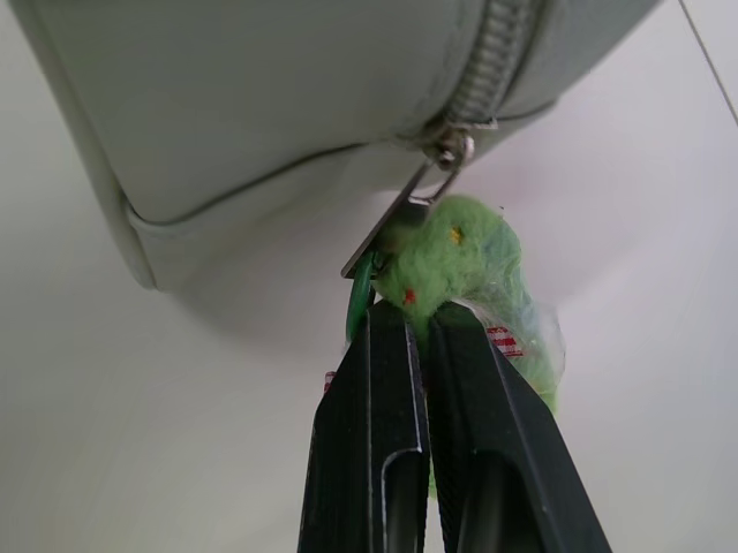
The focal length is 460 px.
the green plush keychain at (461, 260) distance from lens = 9.0 cm.
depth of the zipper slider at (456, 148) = 8.2 cm.
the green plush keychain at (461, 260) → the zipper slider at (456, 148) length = 2.2 cm.
